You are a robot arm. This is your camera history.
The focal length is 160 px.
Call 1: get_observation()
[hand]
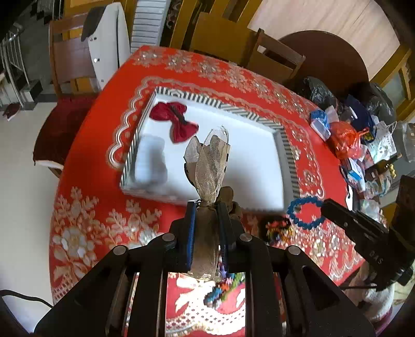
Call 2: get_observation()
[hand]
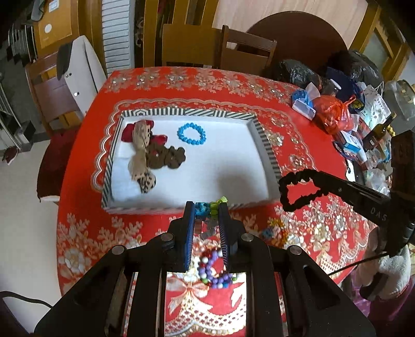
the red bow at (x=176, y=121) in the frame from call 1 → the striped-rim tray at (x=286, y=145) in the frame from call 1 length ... 26.6 cm
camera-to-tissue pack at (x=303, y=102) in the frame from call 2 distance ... 49.5 cm
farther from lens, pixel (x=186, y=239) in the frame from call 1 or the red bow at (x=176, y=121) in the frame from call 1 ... the red bow at (x=176, y=121) in the frame from call 1
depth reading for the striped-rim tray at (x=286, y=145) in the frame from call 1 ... 35.8 cm
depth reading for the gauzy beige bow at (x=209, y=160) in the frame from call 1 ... 12.7 cm
